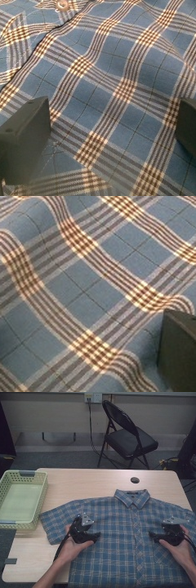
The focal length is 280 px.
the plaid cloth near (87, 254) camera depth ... 15.2 centimeters.
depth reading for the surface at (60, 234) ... 15.1 centimeters.
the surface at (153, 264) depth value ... 15.3 centimeters.
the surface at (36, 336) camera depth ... 11.4 centimeters.
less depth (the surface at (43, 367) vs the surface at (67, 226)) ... The surface at (43, 367).
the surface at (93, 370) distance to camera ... 10.2 centimeters.
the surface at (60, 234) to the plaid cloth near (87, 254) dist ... 1.7 centimeters.
